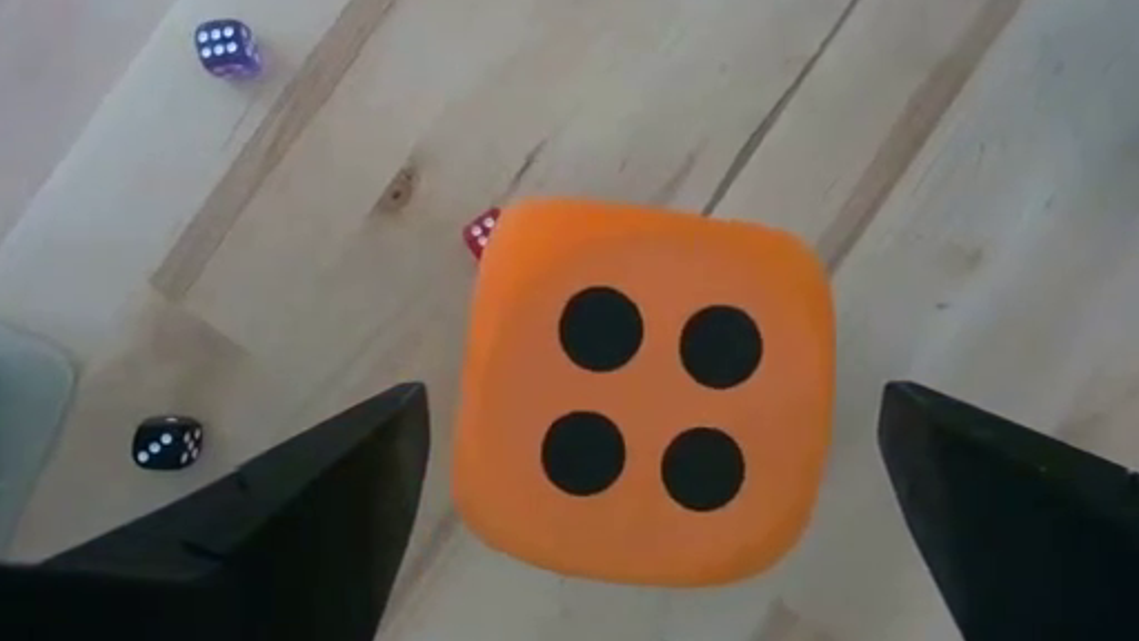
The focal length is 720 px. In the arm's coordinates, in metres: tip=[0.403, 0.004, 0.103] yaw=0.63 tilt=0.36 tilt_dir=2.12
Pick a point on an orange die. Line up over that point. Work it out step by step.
Orange die: pixel (641, 388)
Where the gripper would land: (638, 377)
Offset right in the image ≈ 0.001 m
Offset up in the image ≈ -0.002 m
Image right, in the arm's axes = (cos(yaw), sin(yaw)) = (cos(0.63), sin(0.63)) = (0.808, 0.589)
Image up, in the arm's axes = (-sin(yaw), cos(yaw)) = (-0.589, 0.808)
Move = offset right × image right + offset up × image up = 0.001 × (0.808, 0.589) + (-0.002) × (-0.589, 0.808) = (0.002, -0.001) m
Goal = tip + move = (0.403, 0.004) + (0.002, -0.001) = (0.405, 0.003) m
Length of the move = √(0.002² + (-0.001)²) = 0.002 m
Lined up already (within 0.02 m)? 0.002 < 0.02, so yes
